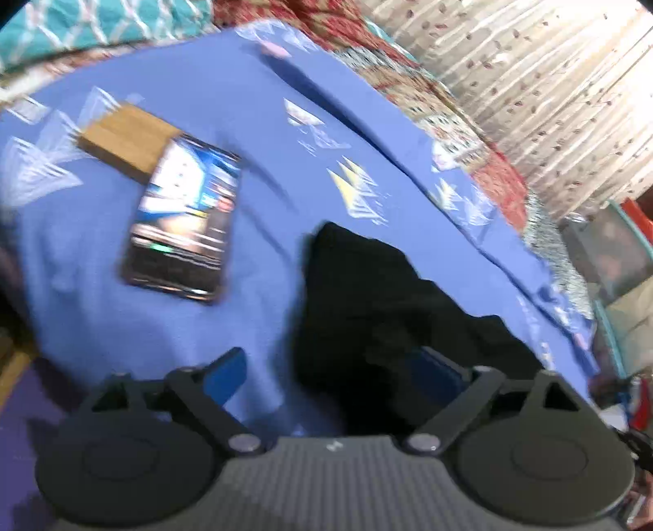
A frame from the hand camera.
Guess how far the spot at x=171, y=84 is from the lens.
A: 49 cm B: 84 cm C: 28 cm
C
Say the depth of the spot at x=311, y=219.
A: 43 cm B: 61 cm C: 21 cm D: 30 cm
D
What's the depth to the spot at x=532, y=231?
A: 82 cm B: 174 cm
A
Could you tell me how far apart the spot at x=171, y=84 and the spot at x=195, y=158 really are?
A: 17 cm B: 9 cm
A
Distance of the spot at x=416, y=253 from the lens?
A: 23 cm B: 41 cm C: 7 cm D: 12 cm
B
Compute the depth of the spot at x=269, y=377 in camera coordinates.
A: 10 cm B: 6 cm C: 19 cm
C
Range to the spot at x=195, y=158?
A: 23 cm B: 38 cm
A
